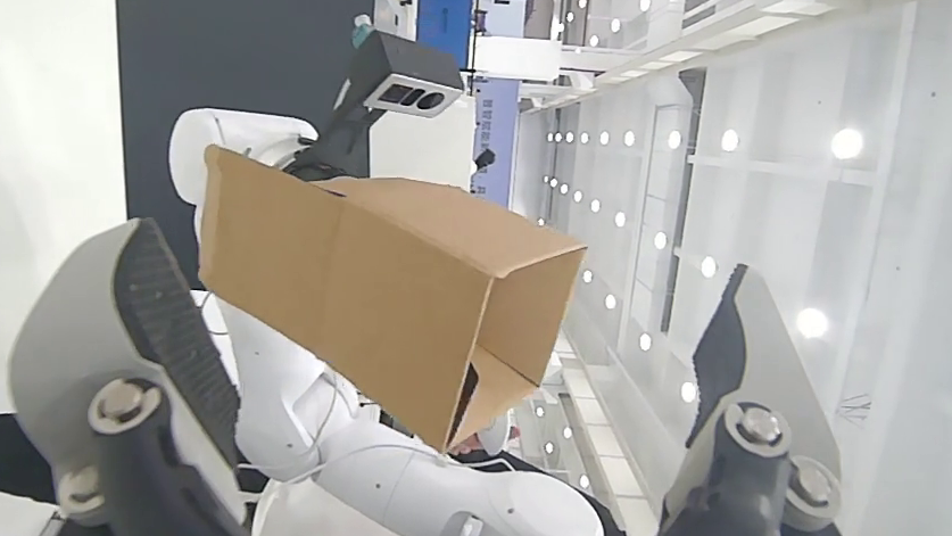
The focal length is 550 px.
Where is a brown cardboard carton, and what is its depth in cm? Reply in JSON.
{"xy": [431, 296], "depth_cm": 20.7}
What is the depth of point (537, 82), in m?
7.816
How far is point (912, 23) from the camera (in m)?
4.291
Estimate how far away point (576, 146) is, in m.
8.280
